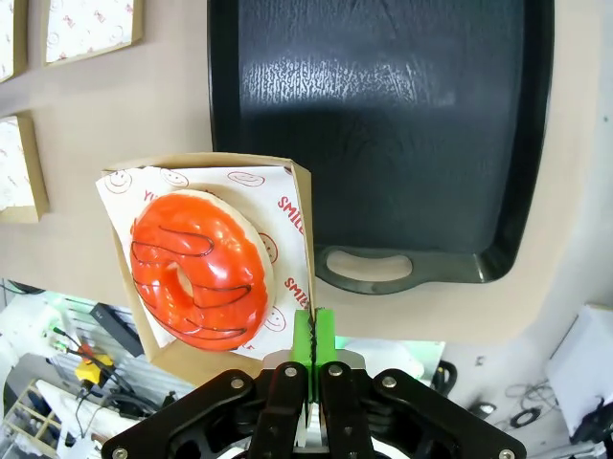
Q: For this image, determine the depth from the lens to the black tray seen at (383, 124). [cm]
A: 28.3 cm or so.
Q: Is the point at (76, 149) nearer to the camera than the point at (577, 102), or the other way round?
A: The point at (577, 102), by the look of it.
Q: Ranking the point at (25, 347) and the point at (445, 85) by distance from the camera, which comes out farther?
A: The point at (25, 347), by depth.
